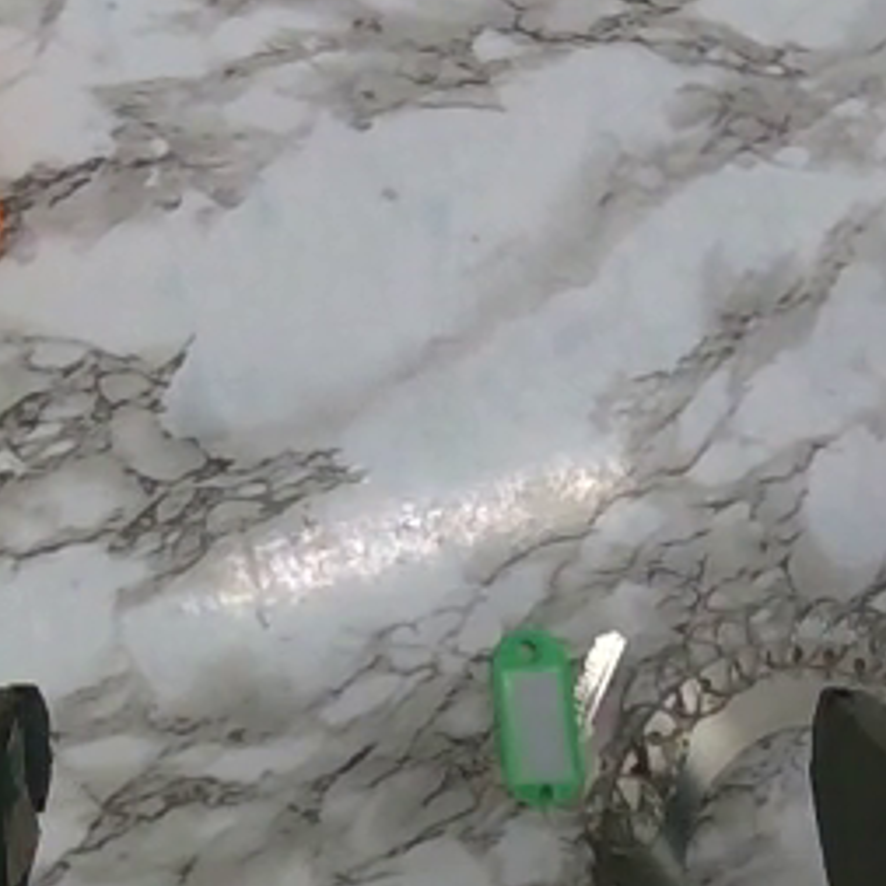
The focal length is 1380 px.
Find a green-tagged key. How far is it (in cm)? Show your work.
Location: (530, 674)
Opposite edges: (528, 628), (547, 802)
Span in pixels = √((547 - 528)² + (802 - 628)²) = 175 px
Real span ≈ 4.9 cm
Depth = focal length × real span / span in pixels = 1380 × 4.9 / 175 = 38.6 cm
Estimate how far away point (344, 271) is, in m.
0.383
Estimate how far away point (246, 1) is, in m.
0.382
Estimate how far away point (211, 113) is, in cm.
37.5
